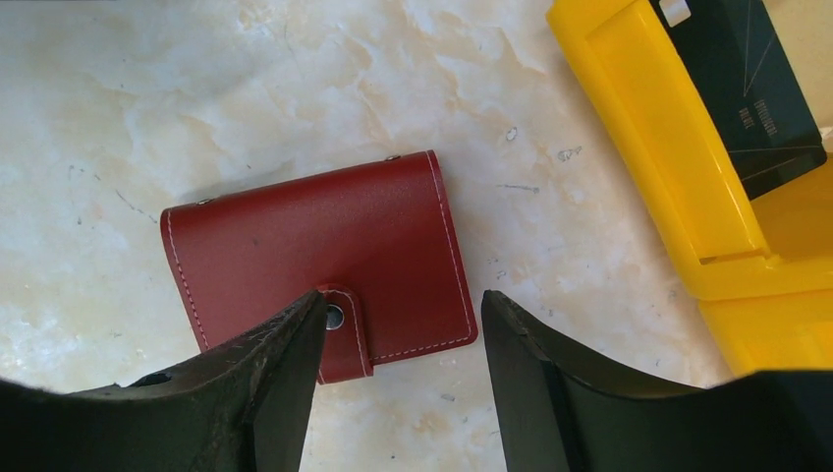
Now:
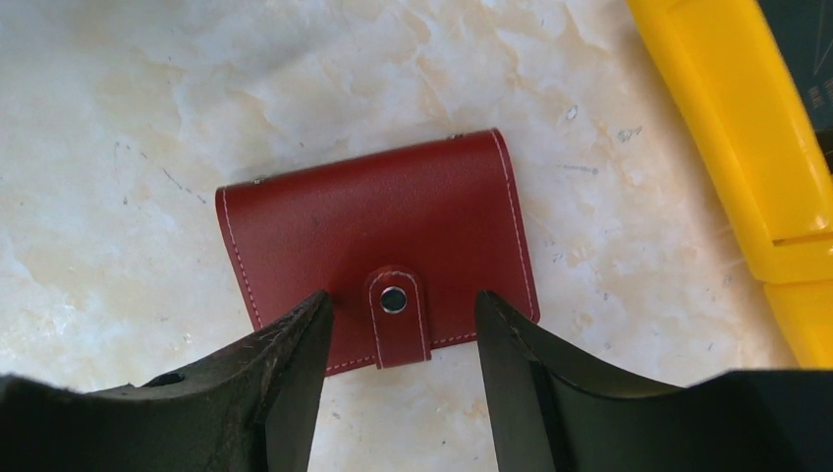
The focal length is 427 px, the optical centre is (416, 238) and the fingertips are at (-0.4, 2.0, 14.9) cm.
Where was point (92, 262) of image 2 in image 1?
[47, 280]
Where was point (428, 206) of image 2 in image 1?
[365, 226]
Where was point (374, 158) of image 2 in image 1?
[314, 180]
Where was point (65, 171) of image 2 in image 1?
[21, 193]
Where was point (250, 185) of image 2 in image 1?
[195, 206]
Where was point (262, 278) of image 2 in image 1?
[206, 296]
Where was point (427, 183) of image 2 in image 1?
[364, 204]
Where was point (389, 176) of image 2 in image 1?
[327, 197]
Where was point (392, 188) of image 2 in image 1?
[332, 208]
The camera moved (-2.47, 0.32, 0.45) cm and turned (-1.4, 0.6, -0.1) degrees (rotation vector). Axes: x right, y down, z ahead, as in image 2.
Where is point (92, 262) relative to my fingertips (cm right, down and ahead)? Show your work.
In image 1: (47, 280)
Lens distortion: small
With the camera's turn undone = (47, 280) rotated by (1.4, -0.6, 0.1) degrees = (40, 269)
Disparity in x = 40 − 92 = -52 px
Pixels from centre = 40 − 416 = -376 px
Depth = (focal length × move right − pixels from centre × move ahead) ÷ disparity = (427 × (-2.47) − (-376) × 0.45) ÷ (-52) = (-1054.69 − (-169.2)) ÷ (-52) = -885.49 ÷ (-52) = 17.0 cm
Right of the camera ≈ -13.1 cm
Down from the camera ≈ 0.9 cm
Offset = (right, down, depth) − fingertips = (-13.1, 0.9, 17.0) − (-0.4, 2.0, 14.9) = (-12.7, -1.1, 2.1) cm
Between the fingers? no
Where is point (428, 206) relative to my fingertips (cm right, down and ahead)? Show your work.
In image 1: (365, 226)
Lens distortion: small
With the camera's turn undone = (365, 226) rotated by (1.4, -0.6, 0.1) degrees = (360, 215)
Disparity in x = 360 − 428 = -68 px
Pixels from centre = 360 − 416 = -56 px
Depth = (focal length × move right − pixels from centre × move ahead) ÷ disparity = (427 × (-2.47) − (-56) × 0.45) ÷ (-68) = (-1054.69 − (-25.2)) ÷ (-68) = -1029.49 ÷ (-68) = 15.1 cm
Right of the camera = (x − centre x) × depth ÷ focal length = (428 − 416) × 15.1 ÷ 427 = 0.4 cm
Down from the camera = (y − centre y) × depth ÷ focal length = (206 − 238) × 15.1 ÷ 427 = -1.1 cm
Offset = (right, down, depth) − fingertips = (0.4, -1.1, 15.1) − (-0.4, 2.0, 14.9) = (0.8, -3.1, 0.2) cm
Between the fingers? no
